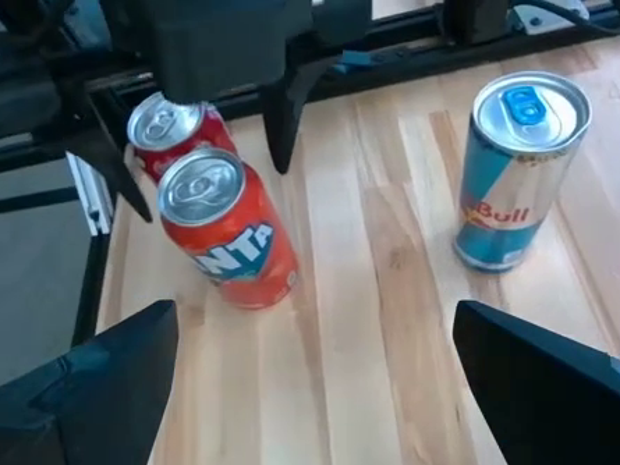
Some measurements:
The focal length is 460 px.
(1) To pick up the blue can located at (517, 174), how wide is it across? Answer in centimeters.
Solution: 5.3cm
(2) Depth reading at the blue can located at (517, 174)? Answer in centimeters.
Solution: 22.2cm
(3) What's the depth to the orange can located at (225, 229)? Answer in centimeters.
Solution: 25.2cm
